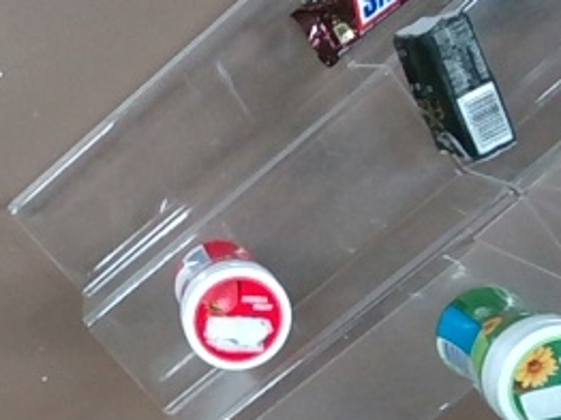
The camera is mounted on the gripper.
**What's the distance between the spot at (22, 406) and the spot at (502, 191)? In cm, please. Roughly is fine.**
35

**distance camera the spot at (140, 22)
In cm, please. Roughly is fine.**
55

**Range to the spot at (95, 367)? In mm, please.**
584

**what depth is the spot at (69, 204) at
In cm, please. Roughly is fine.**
56

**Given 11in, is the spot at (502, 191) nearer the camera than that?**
No

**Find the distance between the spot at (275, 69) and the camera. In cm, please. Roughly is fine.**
57

